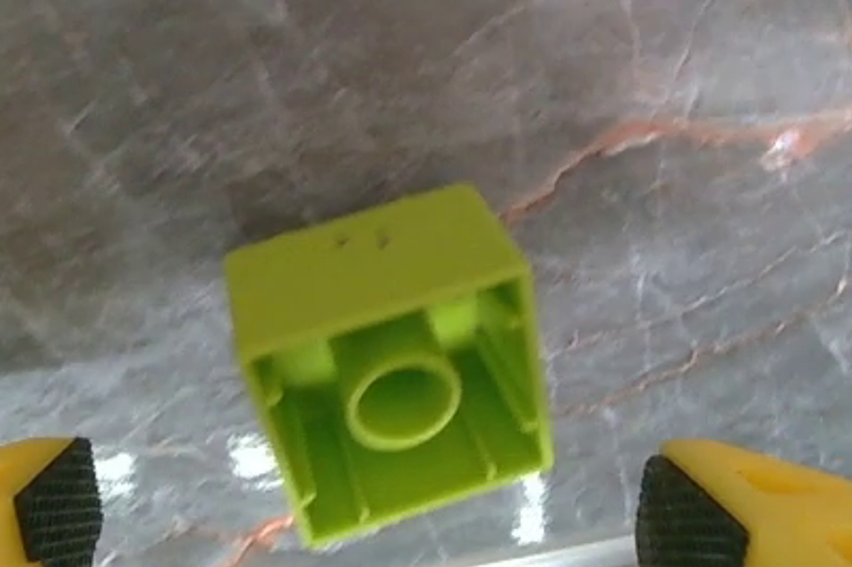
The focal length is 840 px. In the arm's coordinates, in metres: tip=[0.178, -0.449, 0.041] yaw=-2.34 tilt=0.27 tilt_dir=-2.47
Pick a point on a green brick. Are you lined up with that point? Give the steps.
Green brick: pixel (389, 368)
Spot straight below the gripper: (360, 457)
Offset right in the image ≈ 0.004 m
Offset up in the image ≈ 0.013 m
Image right, in the arm's axes = (cos(yaw), sin(yaw)) = (cos(-2.34), sin(-2.34)) = (-0.696, -0.718)
Image up, in the arm's axes = (-sin(yaw), cos(yaw)) = (0.718, -0.696)
Move = offset right × image right + offset up × image up = 0.004 × (-0.696, -0.718) + 0.013 × (0.718, -0.696) = (0.007, -0.012) m
Target = tip + move = (0.178, -0.449) + (0.007, -0.012) = (0.185, -0.461) m
Distance to move = √(0.007² + (-0.012)²) = 0.014 m
Lined up (within 0.02 m)? 0.014 < 0.02, so yes
